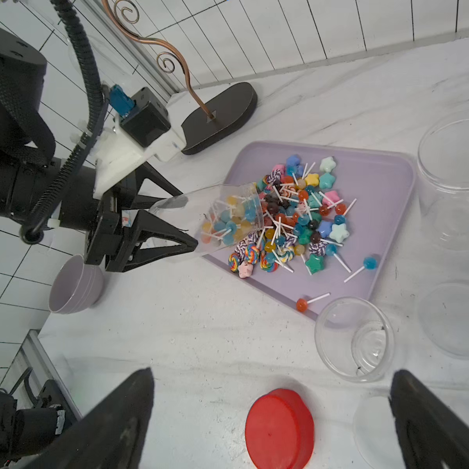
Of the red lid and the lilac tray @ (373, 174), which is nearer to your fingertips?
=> red lid
